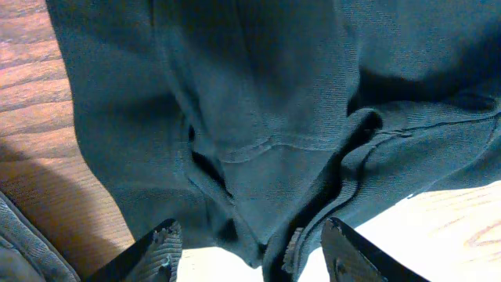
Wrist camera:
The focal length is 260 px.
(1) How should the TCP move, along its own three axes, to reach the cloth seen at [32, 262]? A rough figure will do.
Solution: Left 0.16 meters; down 0.09 meters; forward 0.05 meters.
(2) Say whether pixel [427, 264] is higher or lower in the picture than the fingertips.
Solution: Lower.
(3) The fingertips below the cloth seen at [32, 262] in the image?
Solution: No.
